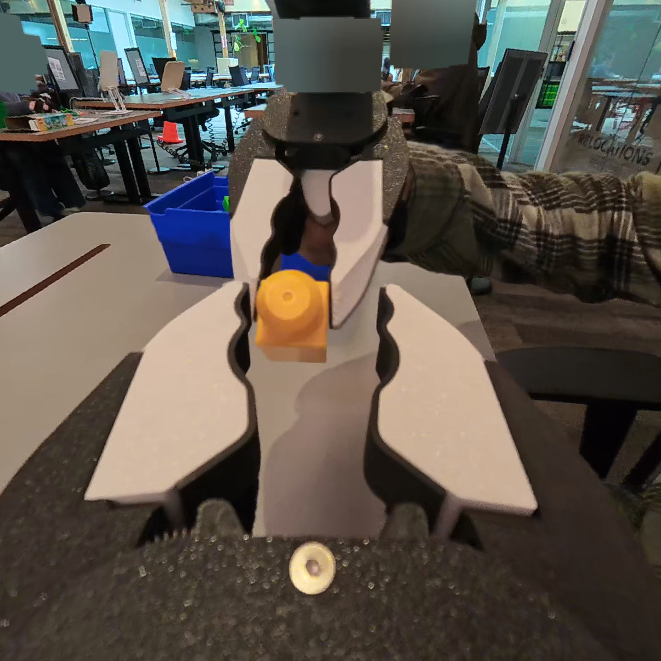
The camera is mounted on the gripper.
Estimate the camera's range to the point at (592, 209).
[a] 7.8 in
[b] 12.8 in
b
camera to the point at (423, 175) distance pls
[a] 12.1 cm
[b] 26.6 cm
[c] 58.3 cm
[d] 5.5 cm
b
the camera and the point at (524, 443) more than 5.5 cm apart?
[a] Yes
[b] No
a
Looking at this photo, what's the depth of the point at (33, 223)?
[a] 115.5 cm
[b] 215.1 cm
b
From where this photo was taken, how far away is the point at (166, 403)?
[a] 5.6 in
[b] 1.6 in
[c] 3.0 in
c
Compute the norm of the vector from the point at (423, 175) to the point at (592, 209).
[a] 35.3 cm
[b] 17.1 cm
b
